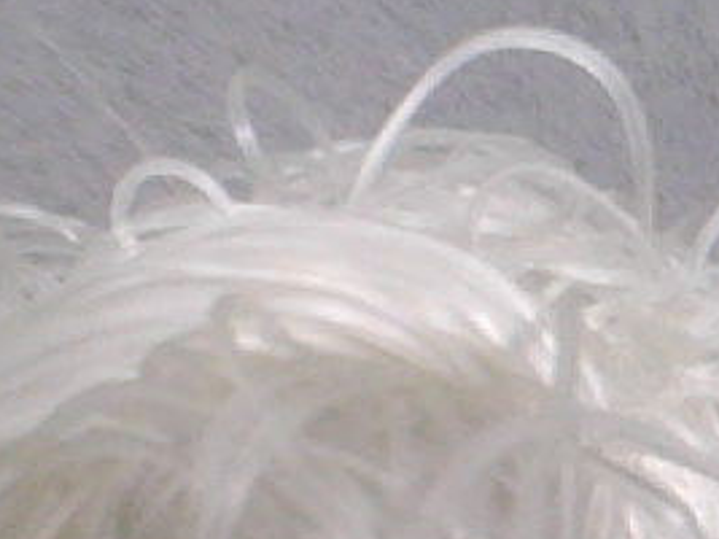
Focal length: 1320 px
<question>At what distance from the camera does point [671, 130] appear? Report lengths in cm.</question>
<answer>43.3 centimetres</answer>
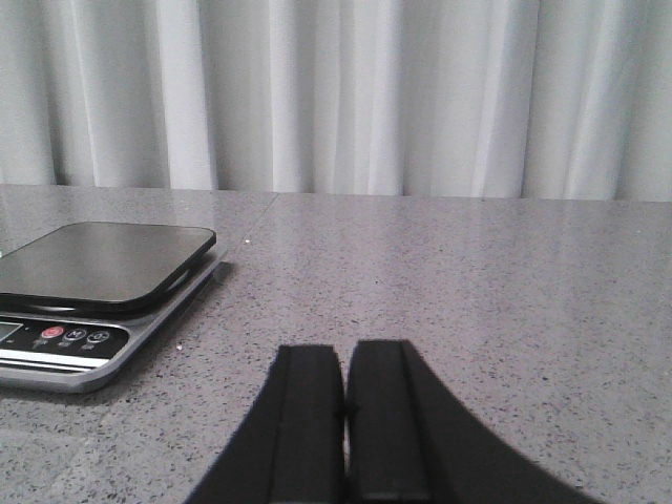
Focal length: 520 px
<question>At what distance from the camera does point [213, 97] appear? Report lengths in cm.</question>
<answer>71.2 centimetres</answer>
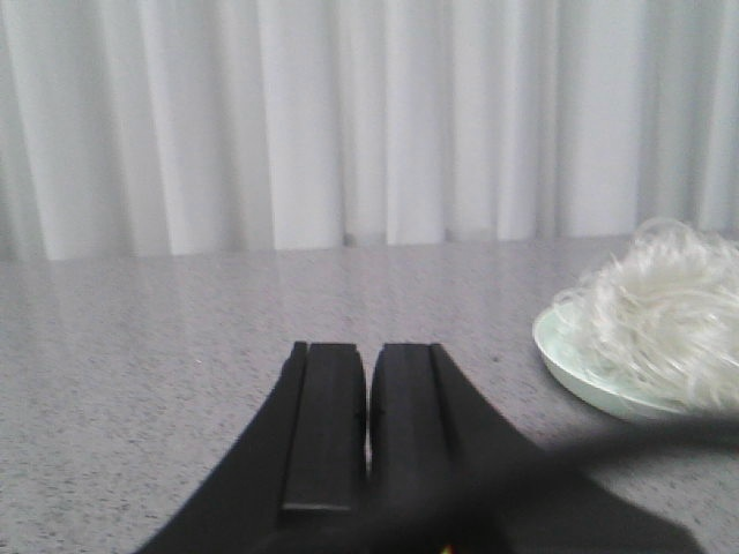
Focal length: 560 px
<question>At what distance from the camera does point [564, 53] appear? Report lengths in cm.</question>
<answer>71.7 centimetres</answer>
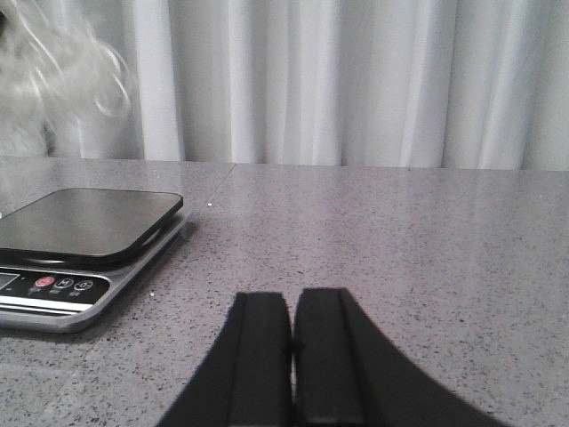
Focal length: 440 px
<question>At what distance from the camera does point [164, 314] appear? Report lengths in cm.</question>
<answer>31.7 centimetres</answer>
